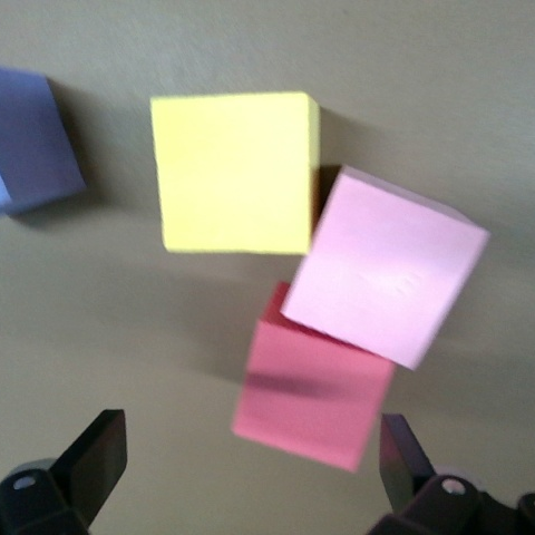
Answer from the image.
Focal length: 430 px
Query: If this photo were flipped left-to-right, would the yellow block at column 237, row 173 be to the right or left of the pink block at column 386, row 268?
Result: Right
Query: If a gripper meant to grasp the rightmost of the pink block at column 386, row 268 or the yellow block at column 237, row 173 in the image slipped onto the other one, which did it end up grasping?
Result: The yellow block
Query: If the photo is rotated 90 degrees clockwise, which ends up farther left: the pink block at column 386, row 268 or the red block at column 311, row 391?
Result: The red block
